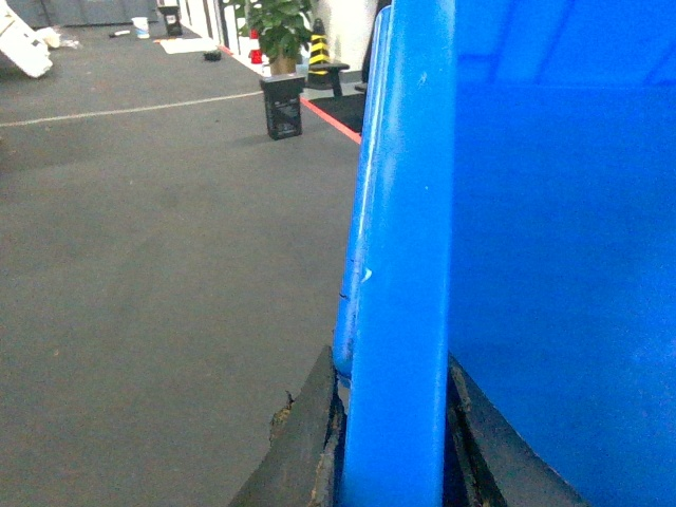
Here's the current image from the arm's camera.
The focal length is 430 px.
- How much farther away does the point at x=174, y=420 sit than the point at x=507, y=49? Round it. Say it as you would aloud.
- Seventeen centimetres.
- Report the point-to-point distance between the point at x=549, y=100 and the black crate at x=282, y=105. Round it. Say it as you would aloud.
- Eighty-two centimetres.
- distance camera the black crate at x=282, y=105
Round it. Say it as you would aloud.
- Ninety-nine centimetres.
